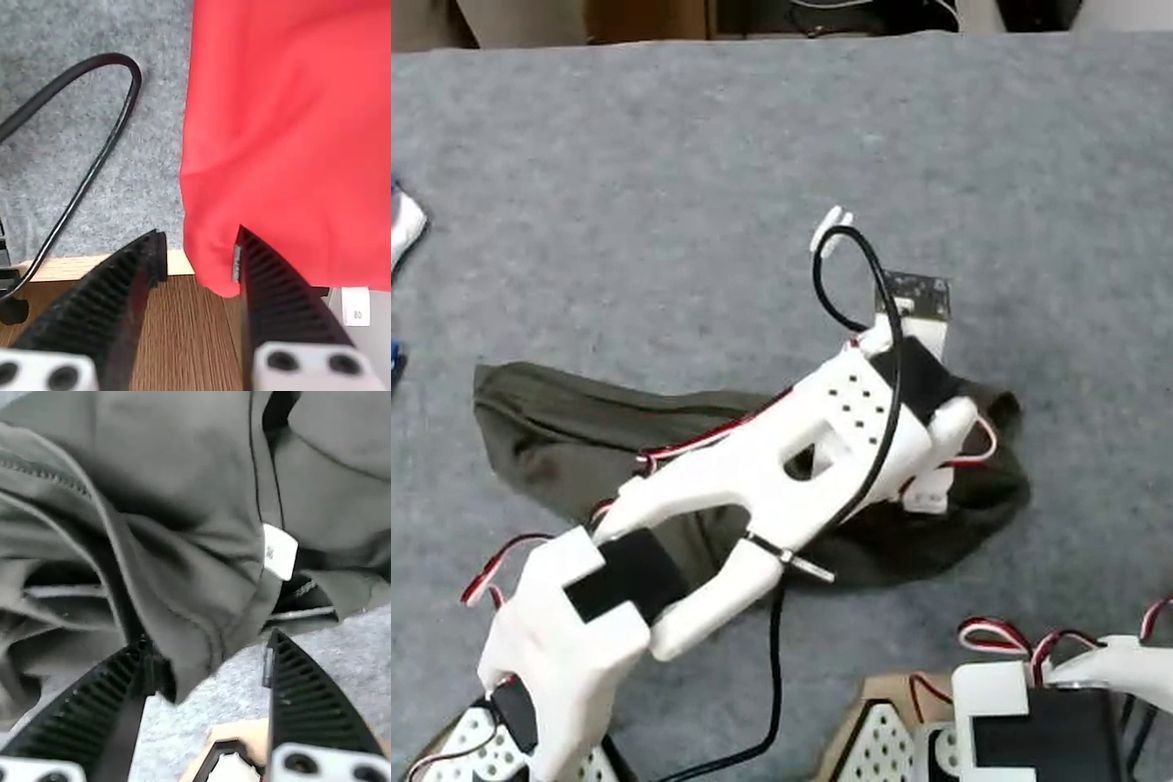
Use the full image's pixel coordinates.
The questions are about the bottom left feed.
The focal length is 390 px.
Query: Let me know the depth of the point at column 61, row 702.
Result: 3.7 inches
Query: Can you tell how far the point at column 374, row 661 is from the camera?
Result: 7.7 inches
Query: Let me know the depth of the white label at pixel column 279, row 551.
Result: 6.3 inches
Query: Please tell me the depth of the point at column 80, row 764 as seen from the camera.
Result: 3.1 inches
